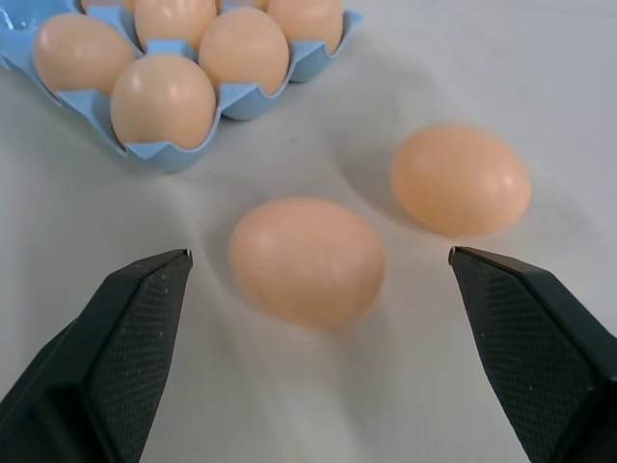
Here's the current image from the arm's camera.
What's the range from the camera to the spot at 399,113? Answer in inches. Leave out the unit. 7.5
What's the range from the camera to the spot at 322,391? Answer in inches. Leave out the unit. 4.6
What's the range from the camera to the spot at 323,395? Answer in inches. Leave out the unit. 4.6
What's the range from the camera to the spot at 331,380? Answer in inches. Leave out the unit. 4.6
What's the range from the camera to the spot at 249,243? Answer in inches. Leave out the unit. 4.7
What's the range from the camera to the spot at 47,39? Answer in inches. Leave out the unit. 6.4
